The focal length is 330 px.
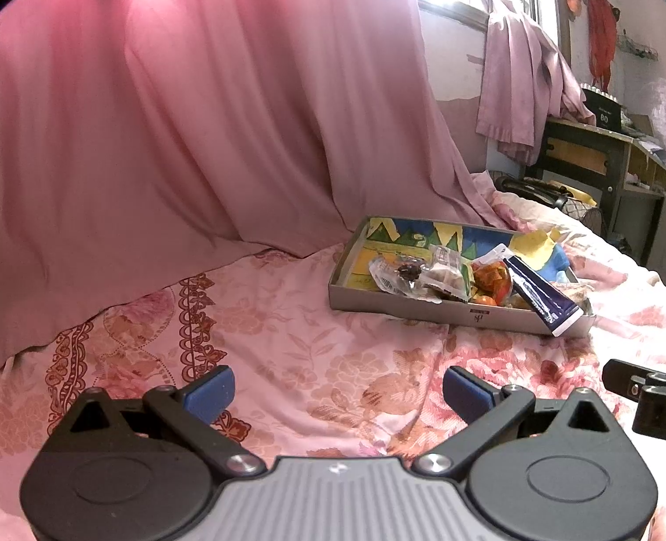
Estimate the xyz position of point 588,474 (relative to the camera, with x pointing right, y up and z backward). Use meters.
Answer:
(0.052, -0.040, -0.040)

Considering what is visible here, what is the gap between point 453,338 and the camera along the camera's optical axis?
13.92 inches

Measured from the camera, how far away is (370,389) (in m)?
0.292

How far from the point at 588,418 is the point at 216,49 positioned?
0.592 meters

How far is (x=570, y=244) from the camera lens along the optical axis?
0.489 metres

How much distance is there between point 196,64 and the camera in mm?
390

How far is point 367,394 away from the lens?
0.287 meters

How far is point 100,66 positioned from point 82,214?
0.800ft

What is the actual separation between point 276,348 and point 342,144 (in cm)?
41.7

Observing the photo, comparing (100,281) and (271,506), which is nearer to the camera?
(271,506)

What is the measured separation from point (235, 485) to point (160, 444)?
2.2 cm

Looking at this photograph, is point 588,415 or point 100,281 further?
point 100,281

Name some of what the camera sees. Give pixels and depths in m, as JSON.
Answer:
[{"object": "dark blue packet", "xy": [539, 296], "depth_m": 0.326}, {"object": "shallow grey box", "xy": [394, 307], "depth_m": 0.379}, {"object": "pink curtain", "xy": [183, 129], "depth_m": 0.423}]

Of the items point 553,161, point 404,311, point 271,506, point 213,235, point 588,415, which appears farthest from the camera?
point 553,161

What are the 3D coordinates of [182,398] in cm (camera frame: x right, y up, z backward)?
(-4.9, -4.1, -9.3)

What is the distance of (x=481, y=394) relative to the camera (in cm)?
9.8

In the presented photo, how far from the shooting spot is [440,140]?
23.65 inches

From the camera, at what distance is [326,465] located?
0.058 meters
